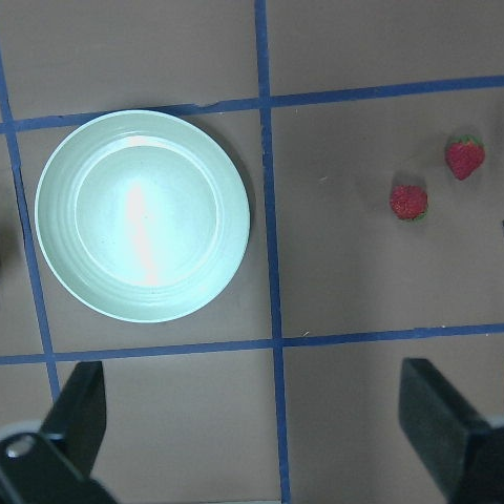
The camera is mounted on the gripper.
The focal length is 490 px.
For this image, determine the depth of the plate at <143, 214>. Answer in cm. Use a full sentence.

The plate at <143, 214> appears at a camera distance of 46.4cm.

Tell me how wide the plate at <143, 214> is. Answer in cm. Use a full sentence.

The width across the plate at <143, 214> works out to 19.6cm.

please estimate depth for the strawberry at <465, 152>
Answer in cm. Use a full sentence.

The camera is separated from the strawberry at <465, 152> by 42.1cm.

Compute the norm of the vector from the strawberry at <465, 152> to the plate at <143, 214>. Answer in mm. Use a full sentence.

From the strawberry at <465, 152> to the plate at <143, 214> it is 291mm.

